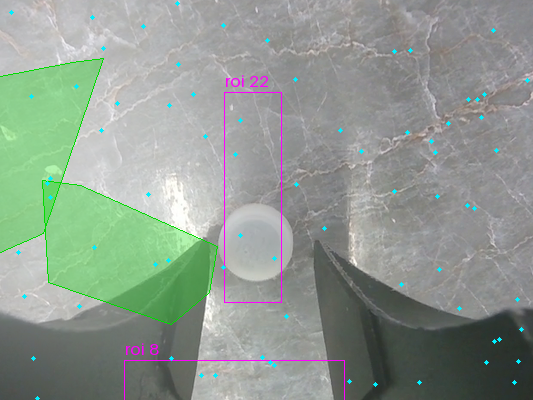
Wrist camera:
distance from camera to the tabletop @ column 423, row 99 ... 14cm
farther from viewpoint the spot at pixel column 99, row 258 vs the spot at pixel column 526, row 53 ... The spot at pixel column 99, row 258
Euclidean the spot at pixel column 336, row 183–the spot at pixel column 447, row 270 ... 6cm
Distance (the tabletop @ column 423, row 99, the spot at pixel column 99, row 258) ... 16cm
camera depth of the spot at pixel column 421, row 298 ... 15cm
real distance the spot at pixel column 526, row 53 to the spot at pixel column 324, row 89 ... 8cm
